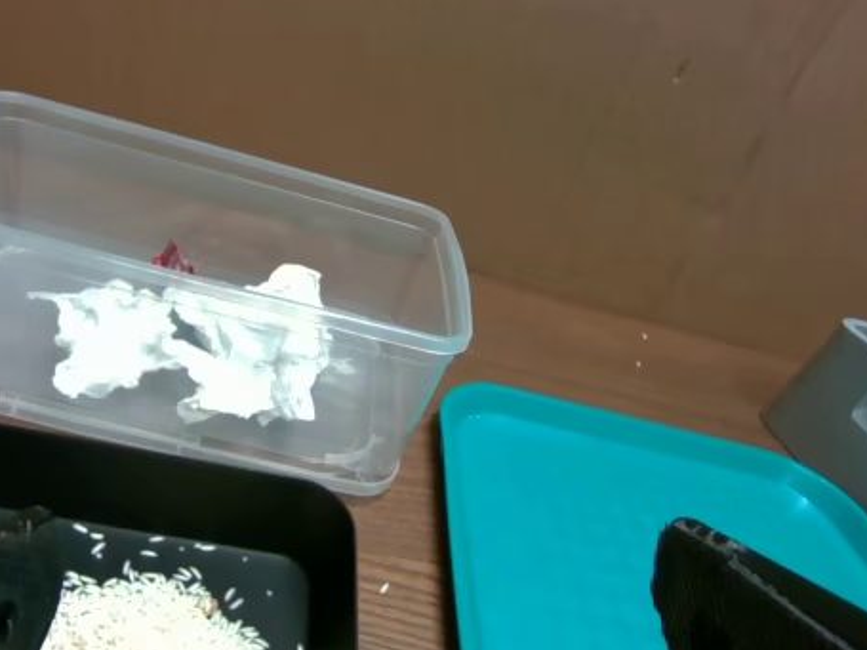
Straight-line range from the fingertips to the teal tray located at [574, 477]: 33.7cm.
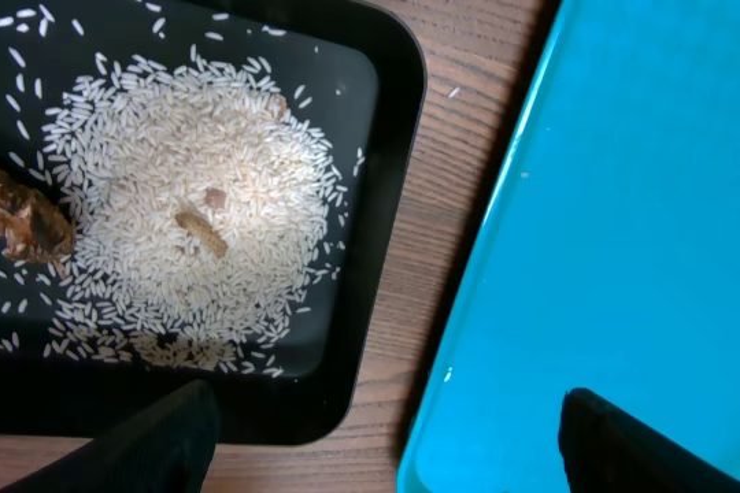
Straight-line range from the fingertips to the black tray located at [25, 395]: 19.2cm.
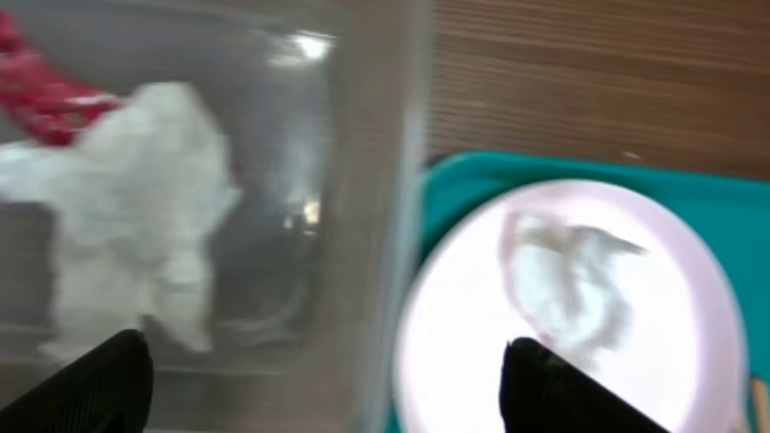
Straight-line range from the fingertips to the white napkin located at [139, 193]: 15.1cm.
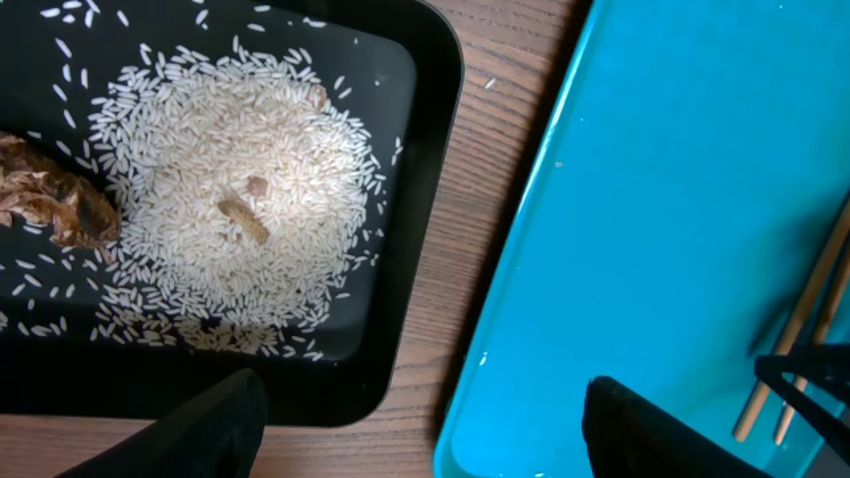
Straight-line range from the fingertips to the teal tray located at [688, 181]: 22.9cm.
